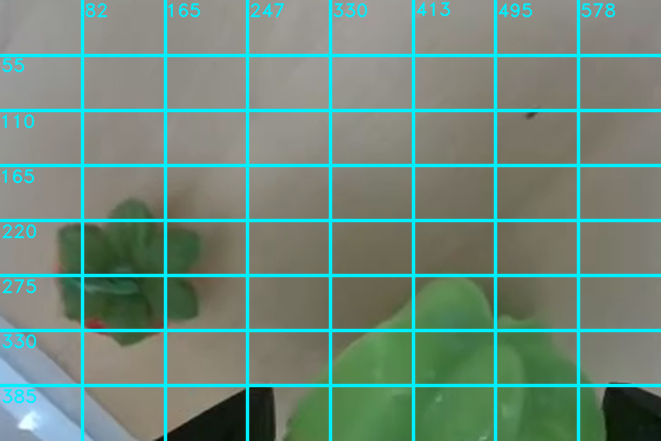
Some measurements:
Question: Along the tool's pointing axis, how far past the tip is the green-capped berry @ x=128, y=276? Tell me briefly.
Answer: Close to 1.9 cm.

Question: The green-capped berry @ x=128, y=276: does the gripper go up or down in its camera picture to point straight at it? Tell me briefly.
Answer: Up, in the camera frame.

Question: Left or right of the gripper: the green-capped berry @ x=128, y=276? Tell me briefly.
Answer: Left.

